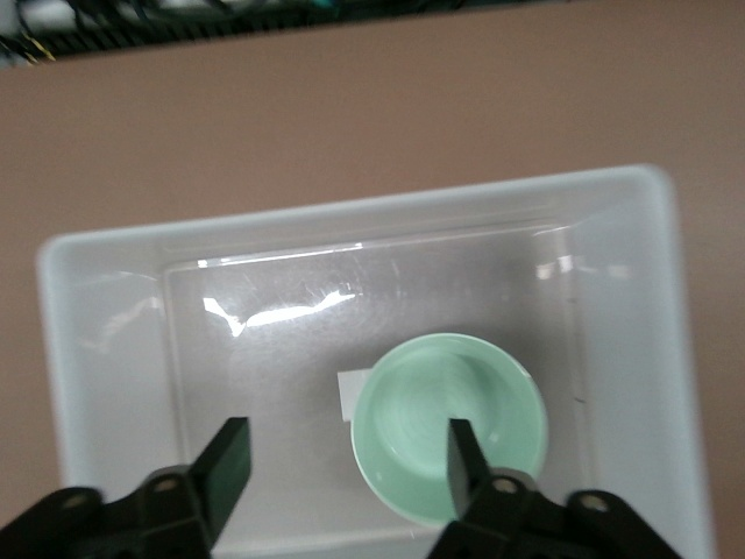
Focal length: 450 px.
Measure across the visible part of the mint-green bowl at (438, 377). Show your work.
True span ≈ 12.3 cm
Opposite edges: (358, 466), (530, 378)
Span in pixels = √((530 - 358)² + (466 - 378)²) = 193 px
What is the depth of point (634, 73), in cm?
32.5
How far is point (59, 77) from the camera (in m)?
0.334
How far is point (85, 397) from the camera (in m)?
0.240
